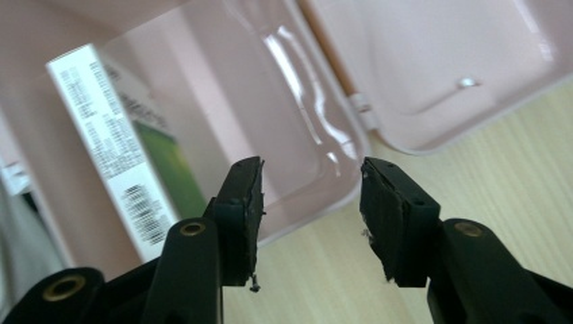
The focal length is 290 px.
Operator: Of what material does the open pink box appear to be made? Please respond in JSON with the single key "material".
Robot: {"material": "plastic"}
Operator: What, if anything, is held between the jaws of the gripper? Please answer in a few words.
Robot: Nothing; the jaws are empty.
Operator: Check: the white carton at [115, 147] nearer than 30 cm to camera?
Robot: Yes
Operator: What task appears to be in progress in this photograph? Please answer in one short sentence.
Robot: The gripper appears to be placing a carton into an open pink box or removing it from there.
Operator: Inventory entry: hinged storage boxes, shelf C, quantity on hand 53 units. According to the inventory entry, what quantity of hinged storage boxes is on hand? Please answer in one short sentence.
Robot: The quantity on hand is 53 units.
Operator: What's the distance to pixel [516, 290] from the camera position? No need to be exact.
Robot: 5 cm
